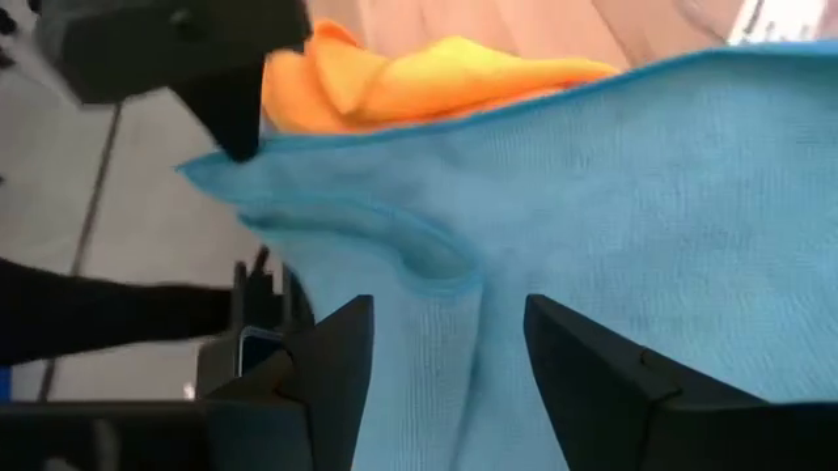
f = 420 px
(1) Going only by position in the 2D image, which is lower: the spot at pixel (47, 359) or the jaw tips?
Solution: The spot at pixel (47, 359).
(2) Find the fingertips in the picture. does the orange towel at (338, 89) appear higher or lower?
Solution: Higher.
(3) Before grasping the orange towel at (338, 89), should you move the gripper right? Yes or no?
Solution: No.
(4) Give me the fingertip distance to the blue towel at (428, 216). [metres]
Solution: Approximately 0.088 m.
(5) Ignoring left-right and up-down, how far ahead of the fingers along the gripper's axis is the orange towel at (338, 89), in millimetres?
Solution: Approximately 143 mm.
